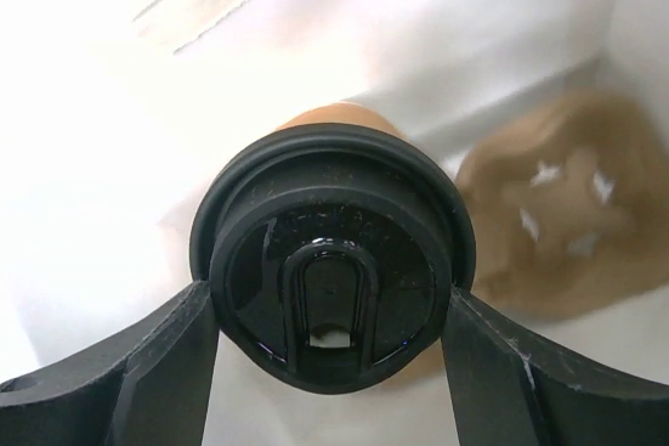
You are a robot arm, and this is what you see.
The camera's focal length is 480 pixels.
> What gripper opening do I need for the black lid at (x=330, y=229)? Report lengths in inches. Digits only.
3.2
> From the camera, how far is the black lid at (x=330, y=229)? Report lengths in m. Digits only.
0.129
